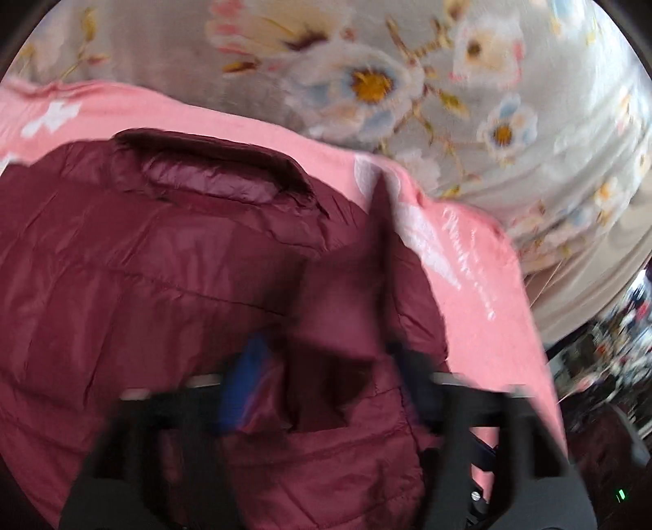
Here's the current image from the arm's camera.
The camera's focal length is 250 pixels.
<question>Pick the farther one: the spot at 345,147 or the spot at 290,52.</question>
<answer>the spot at 345,147</answer>
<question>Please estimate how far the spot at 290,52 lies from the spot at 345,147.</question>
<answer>21.1 centimeters</answer>
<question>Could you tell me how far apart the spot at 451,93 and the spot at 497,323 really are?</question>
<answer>42.4 centimeters</answer>
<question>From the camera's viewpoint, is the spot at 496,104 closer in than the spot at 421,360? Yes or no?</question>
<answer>no</answer>
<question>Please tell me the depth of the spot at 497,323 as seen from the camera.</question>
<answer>38.9 centimeters</answer>
